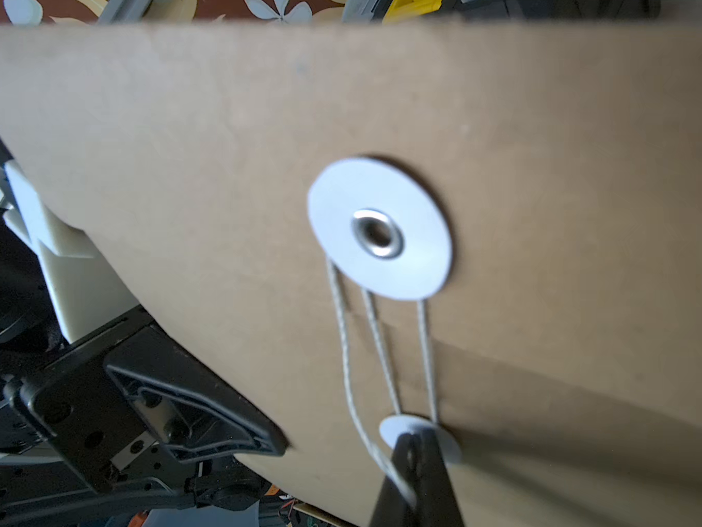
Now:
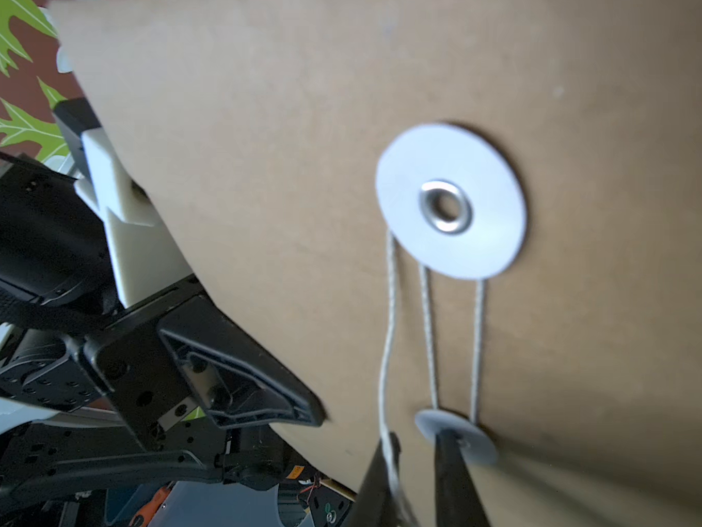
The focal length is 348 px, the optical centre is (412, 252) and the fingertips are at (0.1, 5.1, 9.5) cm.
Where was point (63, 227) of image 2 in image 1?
out of view
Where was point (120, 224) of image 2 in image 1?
[54, 257]
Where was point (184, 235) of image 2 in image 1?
[122, 267]
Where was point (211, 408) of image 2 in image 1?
[169, 443]
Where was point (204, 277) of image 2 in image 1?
[150, 307]
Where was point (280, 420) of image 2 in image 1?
[242, 450]
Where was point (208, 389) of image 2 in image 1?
[164, 423]
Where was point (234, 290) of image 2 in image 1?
[179, 322]
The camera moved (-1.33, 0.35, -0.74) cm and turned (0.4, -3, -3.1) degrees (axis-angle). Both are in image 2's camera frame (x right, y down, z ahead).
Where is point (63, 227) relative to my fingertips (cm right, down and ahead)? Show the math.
Same point in image 1: out of view, so can't triangulate
Depth by eye ≈ 18.2 cm
Right of the camera = (x − centre x) × depth / focal length = (63 − 412) × 18.2 / 348 = -18.3 cm
Down from the camera = (y − centre y) × depth / focal length = (227 − 252) × 18.2 / 348 = -1.3 cm
From the fingertips = (right, down, depth) − fingertips = (-18.3, -1.3, 18.2) − (0.1, 5.1, 9.5) = (-18.4, -6.4, 8.7) cm
Between the fingers? no
